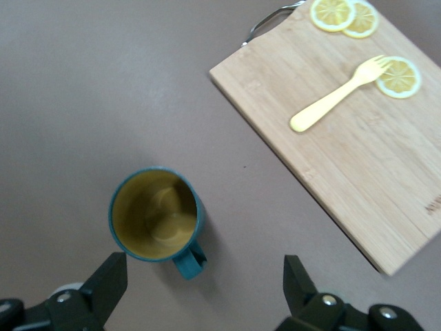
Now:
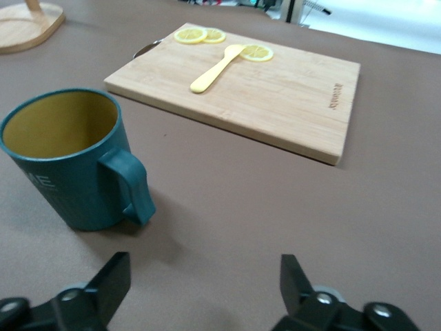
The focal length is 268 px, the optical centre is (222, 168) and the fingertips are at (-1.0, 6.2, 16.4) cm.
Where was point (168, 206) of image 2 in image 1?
[220, 247]
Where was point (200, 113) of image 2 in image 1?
[286, 160]
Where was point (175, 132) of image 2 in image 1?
[256, 166]
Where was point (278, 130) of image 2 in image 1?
[348, 218]
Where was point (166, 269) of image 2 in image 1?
[200, 297]
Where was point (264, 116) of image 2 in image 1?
[346, 193]
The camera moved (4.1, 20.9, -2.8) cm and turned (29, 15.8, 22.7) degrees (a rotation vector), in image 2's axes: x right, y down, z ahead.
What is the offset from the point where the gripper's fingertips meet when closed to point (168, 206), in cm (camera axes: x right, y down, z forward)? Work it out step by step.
In image 1: (220, 247)
Lens distortion: small
Corrected for the turn = (220, 247) rotated by (-29, -15.8, -22.7) degrees = (208, 451)
Disparity in y = 451 - 206 = 245 px
Pixels from centre = 451 - 168 = 283 px
Depth = (focal length · move down - pixels from centre · move ahead) / disparity = (268 · 20.9 - 283 · (-2.8)) / 245 = (5601.2 - (-792.4)) / 245 = 6393.6 / 245 = 26.1 cm
Right of the camera = (x - centre x) · depth / focal length = (168 - 222) · 26.1 / 268 = -5.3 cm
Down from the camera = (y - centre y) · depth / focal length = (206 - 168) · 26.1 / 268 = 3.7 cm
From the fingertips = (right, down, depth) - fingertips = (-5.3, 3.7, 26.1) - (-1.0, 6.2, 16.4) = (-4.3, -2.5, 9.7) cm
Between the fingers? no
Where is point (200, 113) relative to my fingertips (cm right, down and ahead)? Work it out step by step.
In image 1: (286, 160)
Lens distortion: small
Corrected for the turn = (286, 160) rotated by (-29, -15.8, -22.7) degrees = (234, 289)
Disparity in y = 289 - 113 = 176 px
Pixels from centre = 289 - 168 = 121 px
Depth = (focal length · move down - pixels from centre · move ahead) / disparity = (268 · 20.9 - 121 · (-2.8)) / 176 = (5601.2 - (-338.8)) / 176 = 5940 / 176 = 33.8 cm
Right of the camera = (x - centre x) · depth / focal length = (200 - 222) · 33.8 / 268 = -2.8 cm
Down from the camera = (y - centre y) · depth / focal length = (113 - 168) · 33.8 / 268 = -6.9 cm
From the fingertips = (right, down, depth) - fingertips = (-2.8, -6.9, 33.8) - (-1.0, 6.2, 16.4) = (-1.8, -13.1, 17.4) cm
Between the fingers? no
